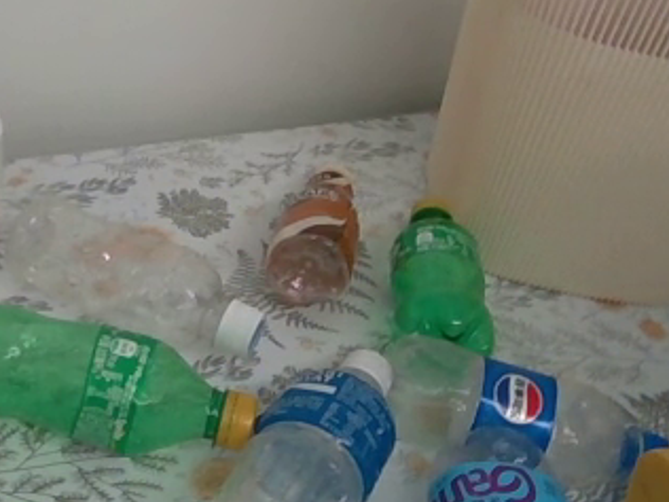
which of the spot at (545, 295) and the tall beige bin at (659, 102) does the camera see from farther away spot at (545, 295)
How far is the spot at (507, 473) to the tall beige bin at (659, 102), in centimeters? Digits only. 26.5
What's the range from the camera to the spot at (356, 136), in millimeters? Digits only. 796
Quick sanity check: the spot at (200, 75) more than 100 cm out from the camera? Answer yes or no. no
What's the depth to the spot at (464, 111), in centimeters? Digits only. 63.5
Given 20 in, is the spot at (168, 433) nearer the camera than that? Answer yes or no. yes
